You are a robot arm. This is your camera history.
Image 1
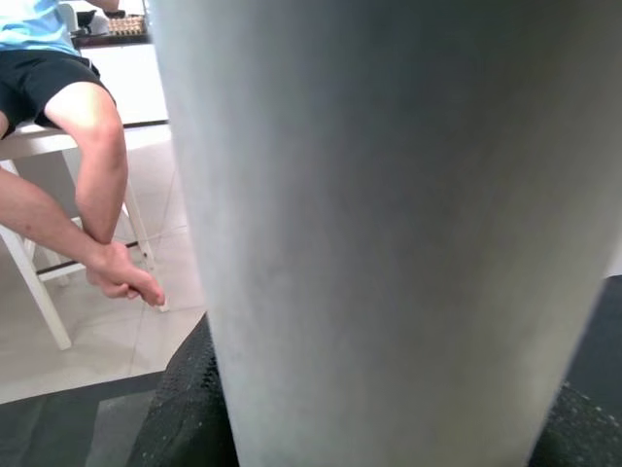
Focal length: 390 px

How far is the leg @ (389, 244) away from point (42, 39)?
They're about 1.185 m apart.
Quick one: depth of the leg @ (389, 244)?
Roughly 0.050 m from the viewpoint.
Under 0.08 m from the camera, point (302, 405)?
yes
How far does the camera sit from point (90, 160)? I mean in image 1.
Estimated at 0.869 m.
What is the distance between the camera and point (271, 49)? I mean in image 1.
Roughly 0.046 m from the viewpoint.
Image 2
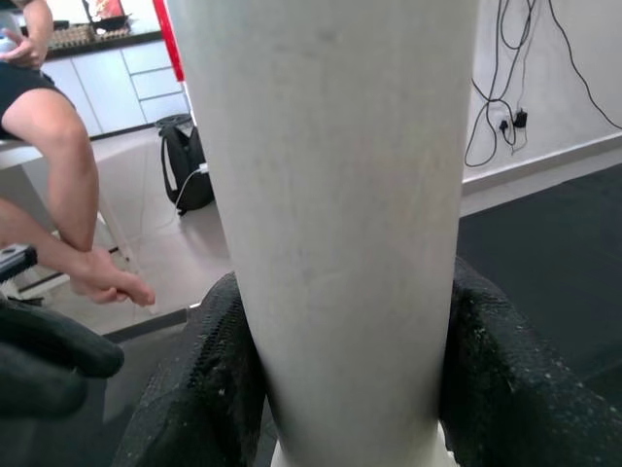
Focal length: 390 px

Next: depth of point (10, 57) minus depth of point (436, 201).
0.848 m more distance.
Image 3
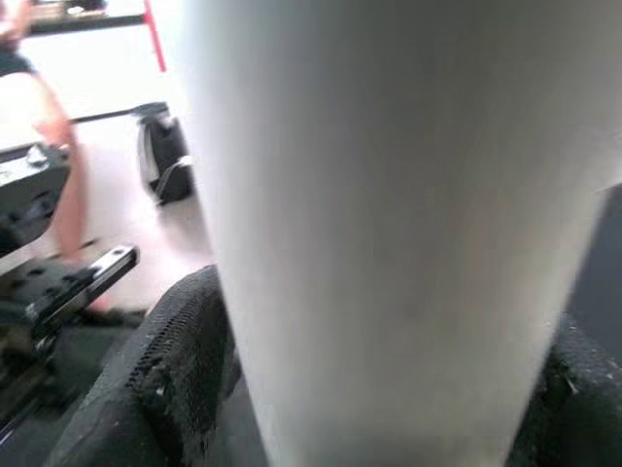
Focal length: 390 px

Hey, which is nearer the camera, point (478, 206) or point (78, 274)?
Point (478, 206) is closest.
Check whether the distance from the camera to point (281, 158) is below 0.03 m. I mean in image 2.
no
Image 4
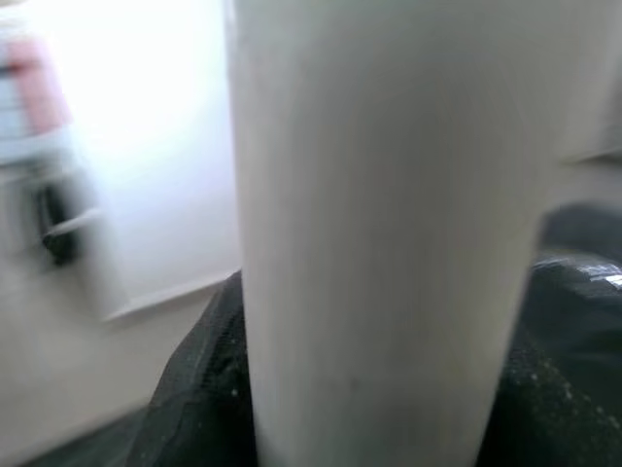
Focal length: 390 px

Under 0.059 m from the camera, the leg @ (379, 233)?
yes
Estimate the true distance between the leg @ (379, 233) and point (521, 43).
approx 0.023 m
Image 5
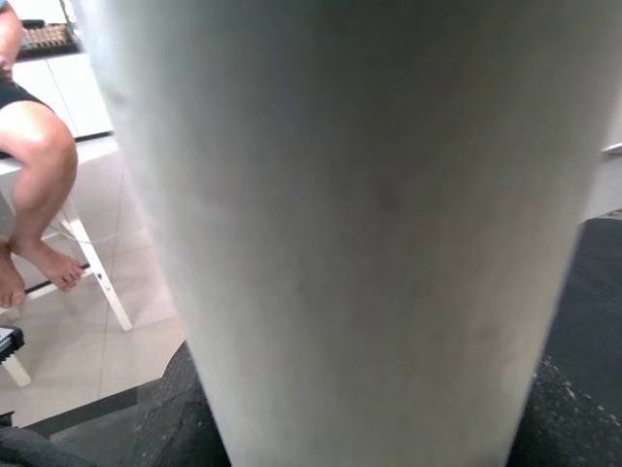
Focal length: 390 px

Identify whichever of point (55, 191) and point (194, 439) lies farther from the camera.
Point (55, 191), by depth.
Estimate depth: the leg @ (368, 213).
It's roughly 0.046 m from the lens.
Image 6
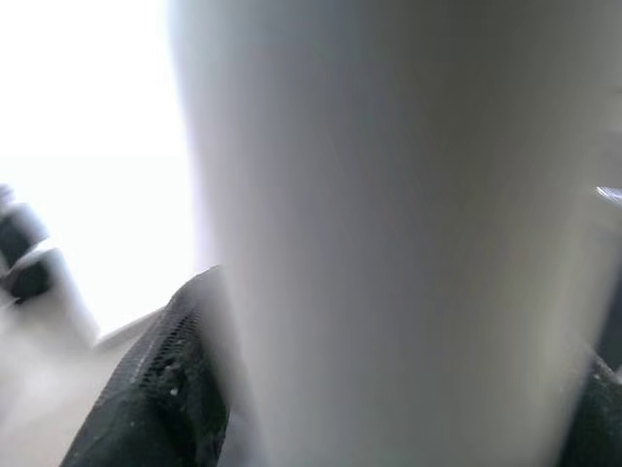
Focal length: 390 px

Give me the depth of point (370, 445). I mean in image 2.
0.069 m.
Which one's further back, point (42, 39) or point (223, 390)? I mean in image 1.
Point (42, 39) is further.
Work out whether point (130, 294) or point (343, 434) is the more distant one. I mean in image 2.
Point (130, 294).
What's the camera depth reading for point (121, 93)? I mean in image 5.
Its depth is about 0.047 m.
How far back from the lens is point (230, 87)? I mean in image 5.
I'd estimate 0.042 m.
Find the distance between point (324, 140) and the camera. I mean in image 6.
I'd estimate 0.063 m.
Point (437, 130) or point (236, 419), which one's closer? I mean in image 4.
Closer: point (437, 130)
